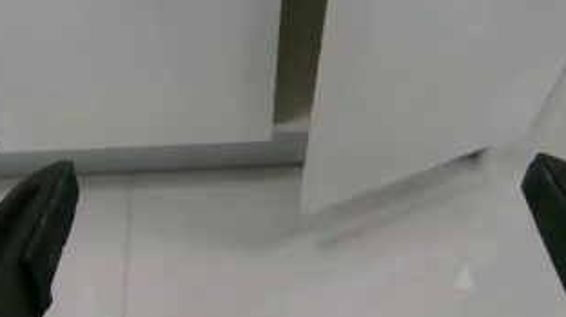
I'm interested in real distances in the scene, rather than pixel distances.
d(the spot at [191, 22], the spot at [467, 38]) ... 315 mm
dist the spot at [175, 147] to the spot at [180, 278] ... 203 mm
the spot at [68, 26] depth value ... 690 mm
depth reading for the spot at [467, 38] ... 703 mm
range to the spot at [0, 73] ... 727 mm
